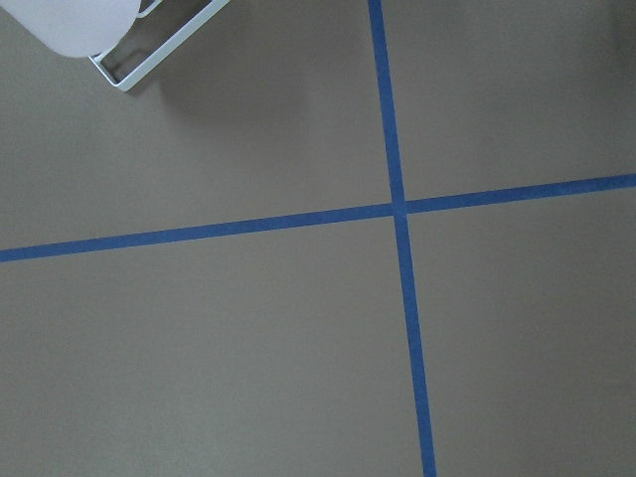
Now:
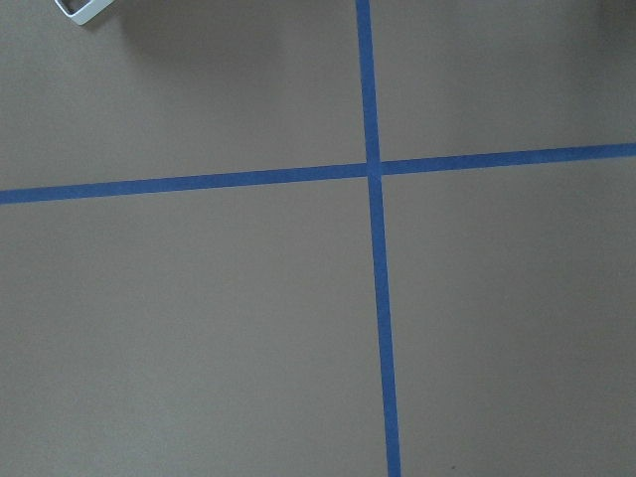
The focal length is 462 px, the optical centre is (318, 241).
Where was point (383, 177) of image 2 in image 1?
[408, 215]
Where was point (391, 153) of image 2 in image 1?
[415, 193]
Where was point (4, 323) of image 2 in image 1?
[64, 364]
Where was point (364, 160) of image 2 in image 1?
[389, 201]
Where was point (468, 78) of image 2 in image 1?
[487, 116]
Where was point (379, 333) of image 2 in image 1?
[411, 366]
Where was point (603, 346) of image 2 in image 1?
out of view
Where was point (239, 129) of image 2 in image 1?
[271, 177]
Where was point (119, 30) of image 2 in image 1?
[159, 93]
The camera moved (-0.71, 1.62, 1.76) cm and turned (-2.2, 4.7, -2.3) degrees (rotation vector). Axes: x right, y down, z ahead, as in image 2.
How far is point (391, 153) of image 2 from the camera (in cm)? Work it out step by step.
Same point in image 1: (415, 193)
Lens distortion: small
Without the rotation = (415, 193) rotated by (2.2, -4.7, 2.3) degrees = (379, 179)
Parallax in y = 179 - 153 = 26 px
Pixels from centre = 179 - 241 = -62 px
Depth = (focal length * move down - pixels from centre * move ahead) / parallax = (462 * 1.62 - (-62) * 1.76) / 26 = (748.44 - (-109.12)) / 26 = 857.56 / 26 = 33.0 cm
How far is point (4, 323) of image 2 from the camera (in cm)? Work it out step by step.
Same point in image 1: (64, 364)
Lens distortion: small
Without the rotation = (64, 364) rotated by (2.2, -4.7, 2.3) degrees = (10, 339)
Parallax in y = 339 - 323 = 16 px
Pixels from centre = 339 - 241 = 98 px
Depth = (focal length * move down - pixels from centre * move ahead) / parallax = (462 * 1.62 - 98 * 1.76) / 16 = (748.44 - 172.48) / 16 = 575.96 / 16 = 36.0 cm
